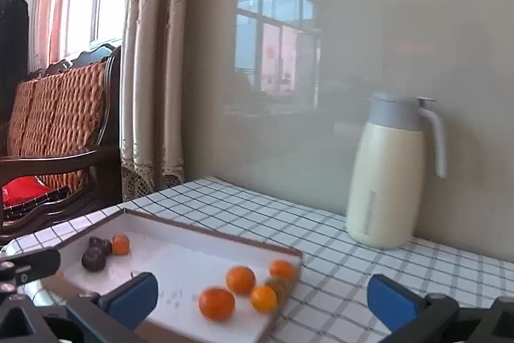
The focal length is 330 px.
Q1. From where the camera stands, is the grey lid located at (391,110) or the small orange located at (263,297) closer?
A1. the small orange

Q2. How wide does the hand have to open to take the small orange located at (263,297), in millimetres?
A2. 33 mm

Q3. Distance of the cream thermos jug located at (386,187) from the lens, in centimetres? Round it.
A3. 52 cm

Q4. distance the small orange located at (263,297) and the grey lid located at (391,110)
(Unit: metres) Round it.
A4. 0.36 m

